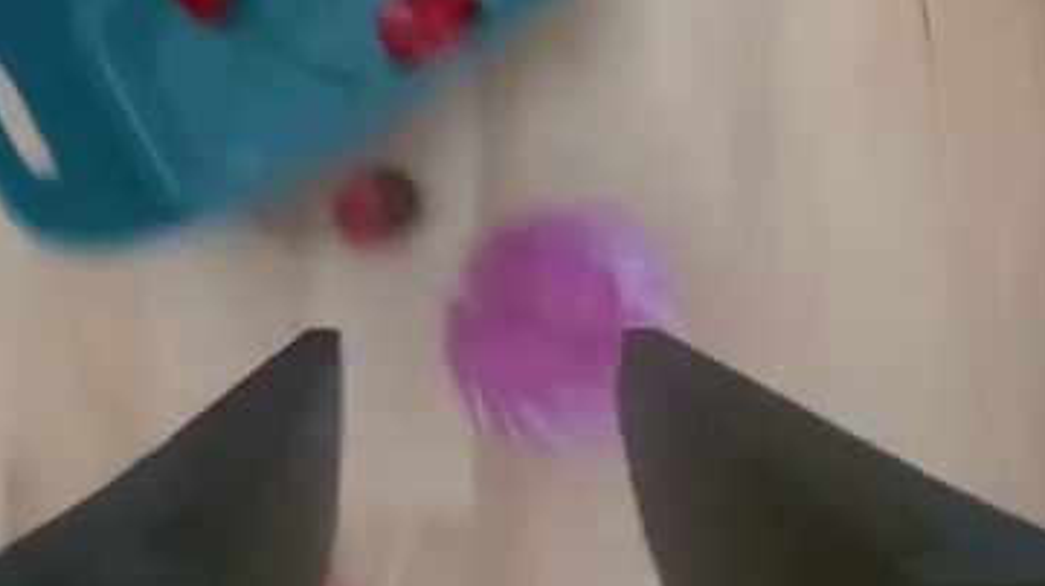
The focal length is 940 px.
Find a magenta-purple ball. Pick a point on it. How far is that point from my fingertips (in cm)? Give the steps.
Where the fingertips would meet: at (497, 358), depth ~ 10.9 cm
Magenta-purple ball: at (558, 308), depth ~ 20.0 cm
Ahead = object depth - fingertip depth = 20.0 - 10.9 = 9.1 cm
Right of the fingertips ~ 2.2 cm
Down from the fingertips ~ 0.5 cm
Straight-line distance = sqrt(ahead**2 + right**2 + down**2) = sqrt(9.1**2 + 2.2**2 + 0.5**2) = 9.4 cm
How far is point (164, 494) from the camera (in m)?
0.066
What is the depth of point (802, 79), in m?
0.231
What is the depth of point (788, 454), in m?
0.074
